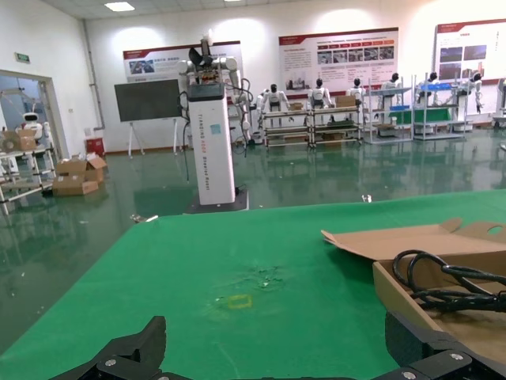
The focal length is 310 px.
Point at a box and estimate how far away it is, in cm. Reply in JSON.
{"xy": [21, 140], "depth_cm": 426.8}
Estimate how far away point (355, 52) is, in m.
6.291
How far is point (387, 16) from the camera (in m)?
6.126
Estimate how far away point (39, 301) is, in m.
1.989
